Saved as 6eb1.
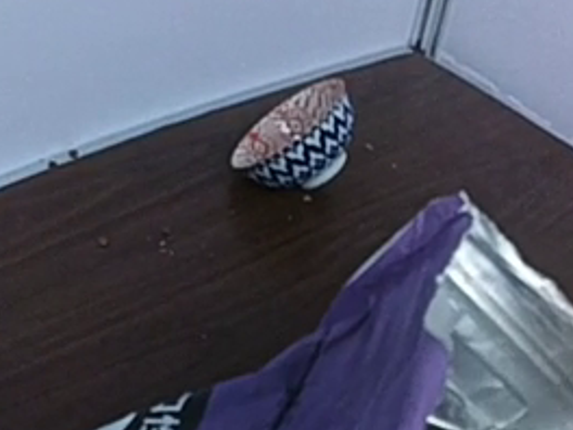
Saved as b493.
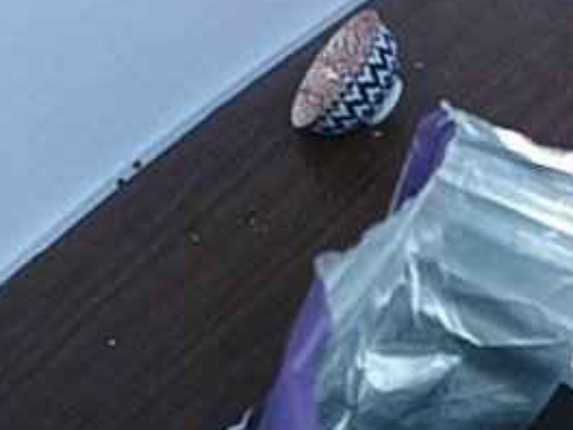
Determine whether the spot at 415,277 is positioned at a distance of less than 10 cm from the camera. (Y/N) N
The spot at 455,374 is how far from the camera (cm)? 17.6
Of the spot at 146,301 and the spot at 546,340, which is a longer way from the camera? spot at 146,301
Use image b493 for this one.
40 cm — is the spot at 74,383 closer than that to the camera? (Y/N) N
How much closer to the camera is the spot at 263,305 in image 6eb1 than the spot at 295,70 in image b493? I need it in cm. 19.7
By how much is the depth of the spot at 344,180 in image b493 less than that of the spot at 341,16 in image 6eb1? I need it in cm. 24.5
